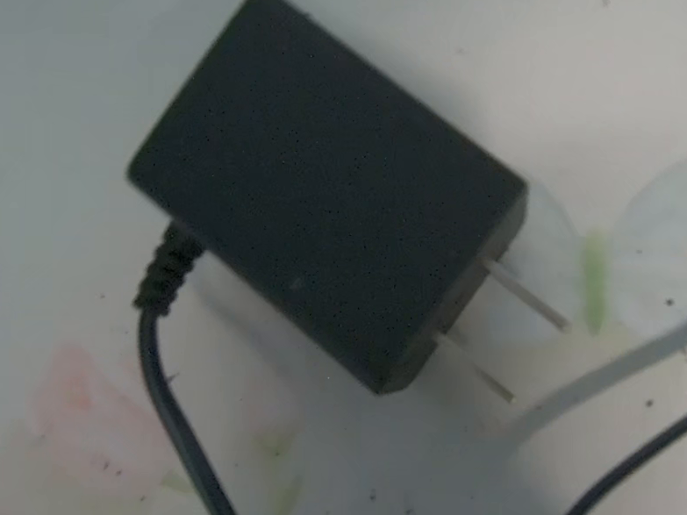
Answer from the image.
farther from lens, the point at [588, 8] or the point at [82, 126] - the point at [82, 126]
depth of the point at [453, 262] - 3.3 inches
farther from camera (the point at [125, 338] vs the point at [381, 228]) - the point at [125, 338]
the point at [413, 161] distance from lens - 3.4 inches
Euclidean distance the point at [361, 296] to the point at [82, 126] - 3.0 inches
the point at [361, 296] depth (from camera) - 3.4 inches
the point at [381, 228]–the point at [125, 338] distance - 2.4 inches
